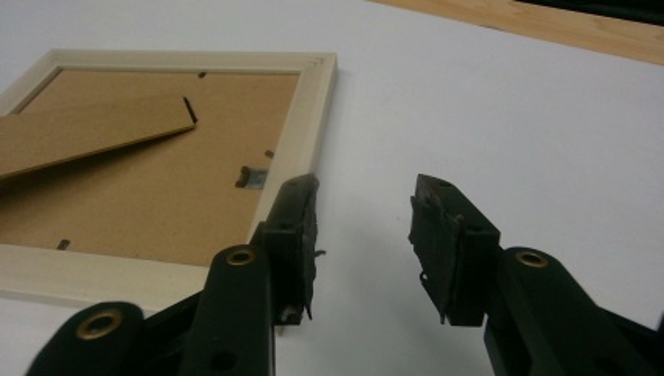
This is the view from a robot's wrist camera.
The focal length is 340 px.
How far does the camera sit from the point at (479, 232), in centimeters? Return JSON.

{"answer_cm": 7}

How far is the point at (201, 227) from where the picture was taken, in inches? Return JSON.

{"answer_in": 7}

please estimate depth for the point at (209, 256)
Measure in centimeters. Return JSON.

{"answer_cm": 17}

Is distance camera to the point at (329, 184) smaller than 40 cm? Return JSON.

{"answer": true}

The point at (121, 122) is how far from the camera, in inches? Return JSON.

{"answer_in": 8}

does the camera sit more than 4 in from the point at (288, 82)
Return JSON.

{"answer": true}

